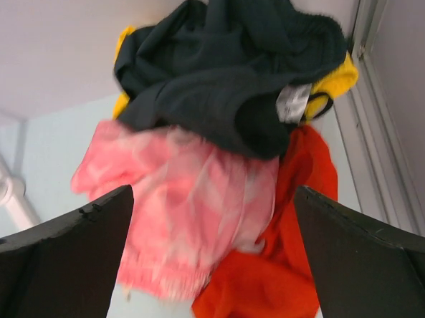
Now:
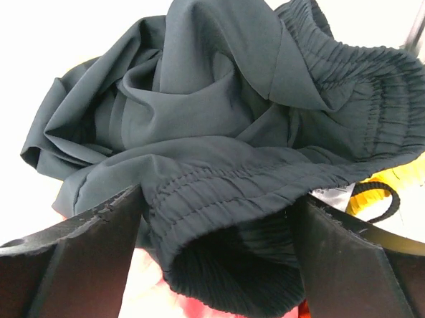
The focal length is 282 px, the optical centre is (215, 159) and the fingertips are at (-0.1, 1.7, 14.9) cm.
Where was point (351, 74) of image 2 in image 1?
[306, 31]
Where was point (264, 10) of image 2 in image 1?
out of view
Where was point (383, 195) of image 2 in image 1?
[325, 100]
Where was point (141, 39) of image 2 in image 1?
[187, 11]
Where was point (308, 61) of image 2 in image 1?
[283, 23]
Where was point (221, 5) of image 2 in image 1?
out of view
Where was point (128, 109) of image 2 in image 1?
[178, 50]
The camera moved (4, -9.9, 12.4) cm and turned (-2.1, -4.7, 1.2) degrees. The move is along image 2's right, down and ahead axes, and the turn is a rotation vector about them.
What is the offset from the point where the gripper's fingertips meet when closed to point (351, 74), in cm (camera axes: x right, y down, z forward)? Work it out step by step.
Match in image 1: (306, 31)
Lens distortion: small
Corrected for the turn = (306, 31) rotated by (2.1, 4.7, -1.2) degrees = (331, 12)
Shift in y = 12 - 74 = -62 px
Pixels from centre = 12 - 159 = -147 px
Depth = (focal length · move down - pixels from centre · move ahead) / shift = (282 · (-9.9) - (-147) · 12.4) / (-62) = (-2791.8 - (-1822.8)) / (-62) = -969 / (-62) = 15.6 cm
Right of the camera = (x - centre x) · depth / focal length = (351 - 215) · 15.6 / 282 = 7.5 cm
Down from the camera = (y - centre y) · depth / focal length = (74 - 159) · 15.6 / 282 = -4.7 cm
From the fingertips = (right, down, depth) - fingertips = (7.5, -4.7, 15.6) - (-0.1, 1.7, 14.9) = (7.6, -6.4, 0.7) cm
Would the fingertips close on that exact spot? no
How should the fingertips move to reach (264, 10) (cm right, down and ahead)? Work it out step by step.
Match in image 1: out of view, so can't triangulate
Depth by eye ≈ 14.0 cm
Right of the camera = (x - centre x) · depth / focal length = (264 - 215) · 14.0 / 282 = 2.4 cm
Down from the camera = (y - centre y) · depth / focal length = (10 - 159) · 14.0 / 282 = -7.4 cm
From the fingertips = (right, down, depth) - fingertips = (2.4, -7.4, 14.0) - (-0.1, 1.7, 14.9) = (2.5, -9.1, -0.9) cm
Would the fingertips close on that exact spot? no
